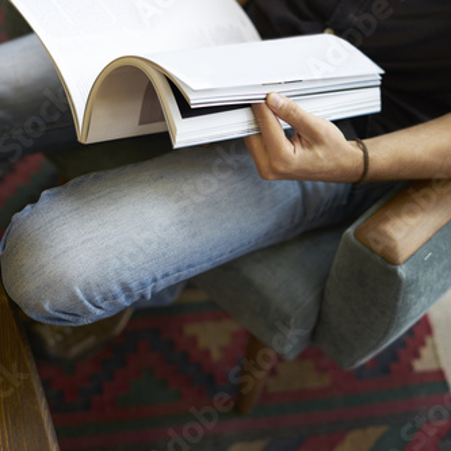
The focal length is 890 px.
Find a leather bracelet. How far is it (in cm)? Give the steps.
Position in the image: (366, 160)
Opposite edges: (360, 140), (363, 182)
Apparent size = √((363 − 360)² + (182 − 140)²) = 42 px
Actual size ≈ 4.6 cm
Depth = focal length × actual size ÷ apparent size = 890 × 4.6 ÷ 42 = 97.5 cm
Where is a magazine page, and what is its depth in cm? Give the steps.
Position in the image: (267, 64)
Opposite edges: (148, 58), (373, 61)
Apparent size = √((373 − 148)² + (61 − 58)²) = 225 px
Actual size ≈ 23.4 cm
Depth = focal length × actual size ÷ apparent size = 890 × 23.4 ÷ 225 = 92.6 cm
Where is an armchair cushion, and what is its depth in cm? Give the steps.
Position in the image: (276, 289)
Opposite edges: (232, 314), (346, 226)
Apparent size = √((346 − 232)² + (314 − 226)²) = 144 px
Actual size ≈ 17.0 cm
Depth = focal length × actual size ÷ apparent size = 890 × 17.0 ÷ 144 = 105.1 cm
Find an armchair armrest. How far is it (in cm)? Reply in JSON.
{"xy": [417, 216], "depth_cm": 94.6}
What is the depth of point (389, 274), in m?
0.926
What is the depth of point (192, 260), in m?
0.981
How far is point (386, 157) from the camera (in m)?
0.966
